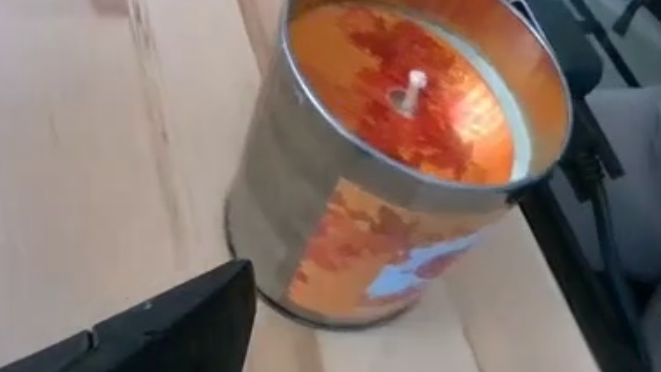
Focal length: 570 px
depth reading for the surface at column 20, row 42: 212 mm.
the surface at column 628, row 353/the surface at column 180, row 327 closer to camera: The surface at column 180, row 327.
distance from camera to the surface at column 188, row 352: 85 mm.
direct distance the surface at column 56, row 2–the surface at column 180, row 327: 185 mm.
